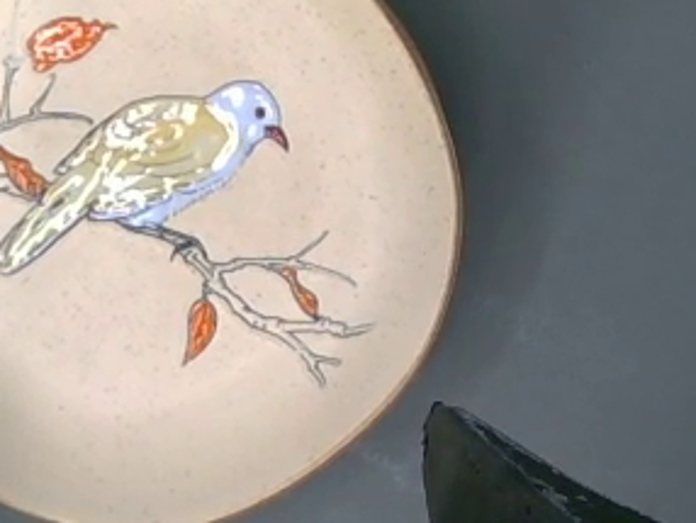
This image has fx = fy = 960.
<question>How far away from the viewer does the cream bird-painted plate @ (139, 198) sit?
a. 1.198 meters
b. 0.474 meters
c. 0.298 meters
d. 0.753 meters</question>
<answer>c</answer>
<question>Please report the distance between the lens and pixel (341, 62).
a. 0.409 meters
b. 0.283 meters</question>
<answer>b</answer>
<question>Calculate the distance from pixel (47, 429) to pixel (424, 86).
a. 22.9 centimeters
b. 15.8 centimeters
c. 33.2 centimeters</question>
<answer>b</answer>
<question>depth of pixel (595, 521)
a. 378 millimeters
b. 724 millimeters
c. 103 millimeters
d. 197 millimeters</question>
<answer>c</answer>
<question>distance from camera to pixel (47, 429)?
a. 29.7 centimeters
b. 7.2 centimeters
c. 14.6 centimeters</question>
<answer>a</answer>
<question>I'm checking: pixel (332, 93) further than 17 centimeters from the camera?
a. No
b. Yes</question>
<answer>b</answer>
